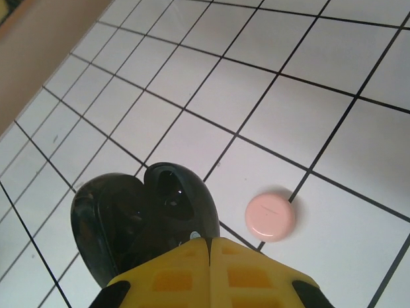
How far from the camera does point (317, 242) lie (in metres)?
0.25

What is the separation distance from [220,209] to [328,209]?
11.4 centimetres

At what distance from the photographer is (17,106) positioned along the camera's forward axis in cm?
62.5

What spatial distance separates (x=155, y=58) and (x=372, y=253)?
0.42m

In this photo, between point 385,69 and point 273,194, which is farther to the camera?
point 385,69

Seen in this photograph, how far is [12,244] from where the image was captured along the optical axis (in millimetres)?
423

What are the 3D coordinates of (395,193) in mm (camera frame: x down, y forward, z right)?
(36, 236, 174)

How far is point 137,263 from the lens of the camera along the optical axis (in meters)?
0.09

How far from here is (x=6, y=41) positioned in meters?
0.57

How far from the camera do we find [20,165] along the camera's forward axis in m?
0.51

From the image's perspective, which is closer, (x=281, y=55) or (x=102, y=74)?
(x=281, y=55)

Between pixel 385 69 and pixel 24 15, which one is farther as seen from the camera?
pixel 24 15

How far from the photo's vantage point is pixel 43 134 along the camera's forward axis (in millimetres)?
519

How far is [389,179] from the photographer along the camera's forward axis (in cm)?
24.2

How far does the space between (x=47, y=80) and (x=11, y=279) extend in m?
0.43

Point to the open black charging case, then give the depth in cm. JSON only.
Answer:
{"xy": [145, 213], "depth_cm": 9.0}

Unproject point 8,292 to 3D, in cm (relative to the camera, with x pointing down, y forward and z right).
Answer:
(20.6, 38.2, -29.2)

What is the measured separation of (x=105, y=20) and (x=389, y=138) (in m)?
0.62
